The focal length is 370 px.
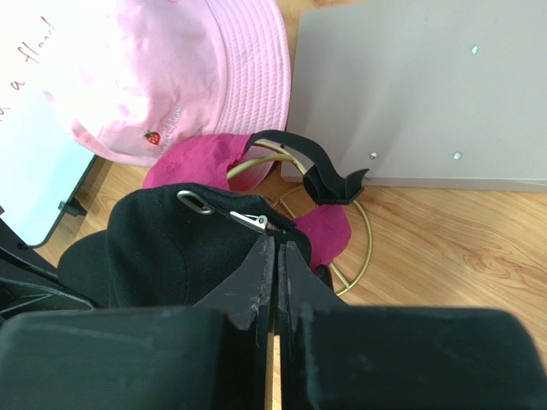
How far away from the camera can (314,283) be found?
94mm

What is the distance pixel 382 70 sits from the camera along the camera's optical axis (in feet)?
1.427

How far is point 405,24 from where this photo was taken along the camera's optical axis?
434 millimetres

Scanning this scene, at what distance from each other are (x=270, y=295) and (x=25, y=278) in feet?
0.968

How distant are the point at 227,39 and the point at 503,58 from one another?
0.961ft

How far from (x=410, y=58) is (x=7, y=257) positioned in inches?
17.87

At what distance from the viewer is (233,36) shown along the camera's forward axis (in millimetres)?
327

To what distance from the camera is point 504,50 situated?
38.5 centimetres

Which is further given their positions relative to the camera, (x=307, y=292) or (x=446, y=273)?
(x=446, y=273)

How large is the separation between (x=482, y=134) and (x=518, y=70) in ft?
0.251

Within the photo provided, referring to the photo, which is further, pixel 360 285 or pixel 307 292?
pixel 360 285

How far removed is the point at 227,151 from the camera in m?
0.321

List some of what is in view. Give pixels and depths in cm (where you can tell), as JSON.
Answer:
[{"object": "black cap", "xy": [168, 248]}, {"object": "grey board", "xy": [443, 94], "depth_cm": 40.1}, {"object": "magenta cap", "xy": [203, 163], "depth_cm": 30.6}]

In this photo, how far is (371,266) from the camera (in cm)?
42.3

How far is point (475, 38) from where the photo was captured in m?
0.399

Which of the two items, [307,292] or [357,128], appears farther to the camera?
[357,128]

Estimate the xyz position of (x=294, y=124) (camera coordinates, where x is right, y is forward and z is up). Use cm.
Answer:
(2.7, 46.6, 10.2)

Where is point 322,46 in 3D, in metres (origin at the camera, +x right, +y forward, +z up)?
(0.064, 0.474, 0.205)
